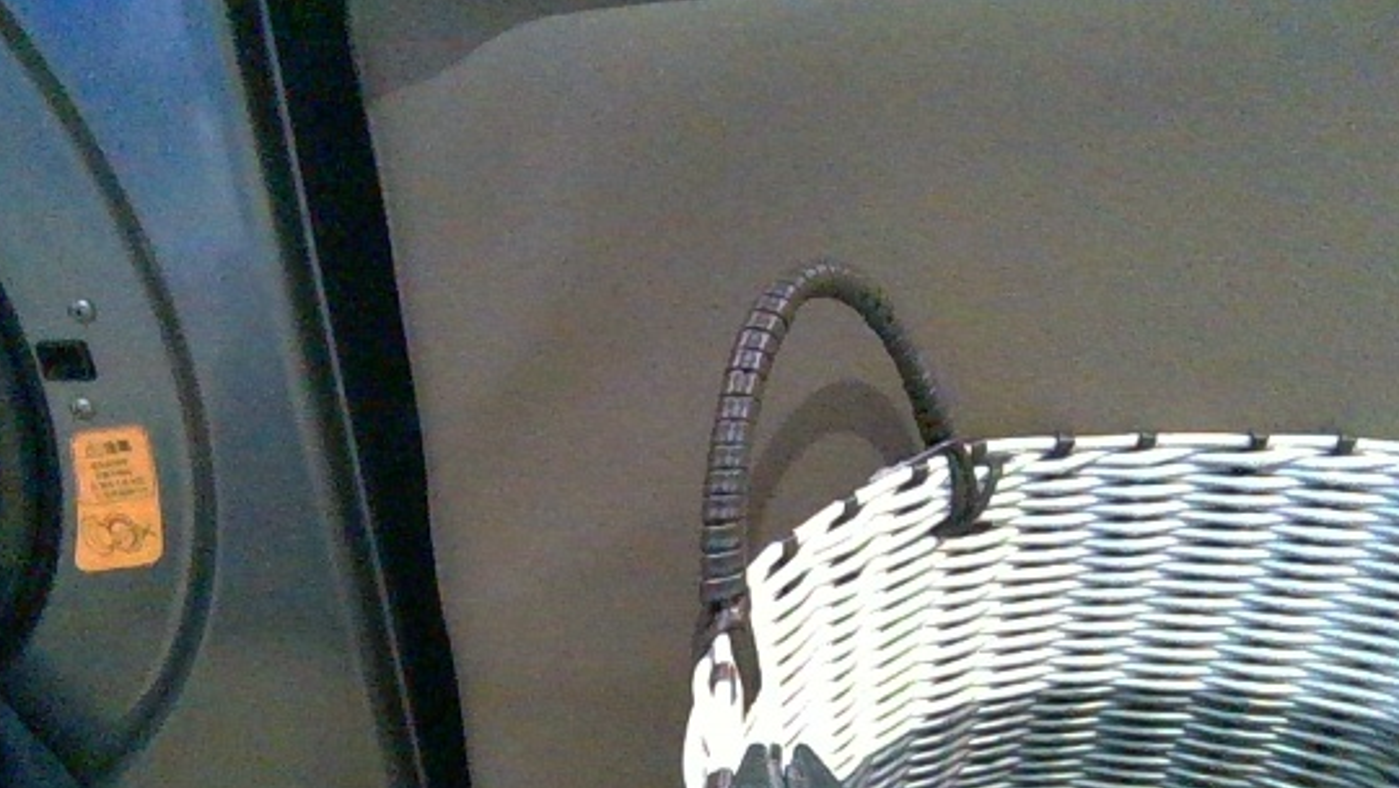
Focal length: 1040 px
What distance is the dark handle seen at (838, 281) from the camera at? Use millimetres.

317 millimetres

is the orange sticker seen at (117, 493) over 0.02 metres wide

Yes

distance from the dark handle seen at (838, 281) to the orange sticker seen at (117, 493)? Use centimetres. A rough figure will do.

29 centimetres

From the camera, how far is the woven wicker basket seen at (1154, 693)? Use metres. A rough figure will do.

0.46 metres

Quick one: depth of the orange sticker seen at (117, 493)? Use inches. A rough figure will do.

16 inches

